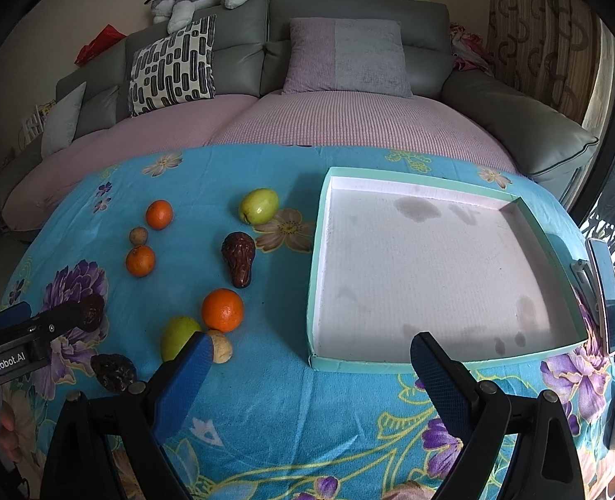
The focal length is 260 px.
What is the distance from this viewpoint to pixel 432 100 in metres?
0.69

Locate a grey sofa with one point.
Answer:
(356,6)

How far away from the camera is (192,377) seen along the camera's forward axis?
81mm

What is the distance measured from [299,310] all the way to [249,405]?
0.293 feet

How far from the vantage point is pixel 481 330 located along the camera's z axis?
0.18 metres

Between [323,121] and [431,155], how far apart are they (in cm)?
23.1

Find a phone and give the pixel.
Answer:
[605, 294]

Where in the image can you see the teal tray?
(318,269)

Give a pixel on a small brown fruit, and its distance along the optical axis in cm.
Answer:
[221, 347], 17.0 cm

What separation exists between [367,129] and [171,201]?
389 millimetres

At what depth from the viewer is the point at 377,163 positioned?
368 mm

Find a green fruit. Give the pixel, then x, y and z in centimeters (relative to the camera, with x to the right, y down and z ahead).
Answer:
[179, 337], at (-9.5, 6.4, 16.3)

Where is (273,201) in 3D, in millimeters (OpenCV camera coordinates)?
(-38, -55, 279)

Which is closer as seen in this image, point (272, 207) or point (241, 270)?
point (241, 270)

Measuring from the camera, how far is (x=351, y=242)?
255mm

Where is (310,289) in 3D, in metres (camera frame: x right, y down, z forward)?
(0.002, 0.029, 0.186)

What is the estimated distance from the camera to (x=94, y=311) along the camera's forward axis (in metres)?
0.18

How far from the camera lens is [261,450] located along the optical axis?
0.13 meters

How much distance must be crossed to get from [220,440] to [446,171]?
450 millimetres

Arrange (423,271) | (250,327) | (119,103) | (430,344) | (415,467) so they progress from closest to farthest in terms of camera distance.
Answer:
(430,344), (415,467), (250,327), (423,271), (119,103)

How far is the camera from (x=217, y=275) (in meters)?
0.24

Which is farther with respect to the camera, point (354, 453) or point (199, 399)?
point (199, 399)
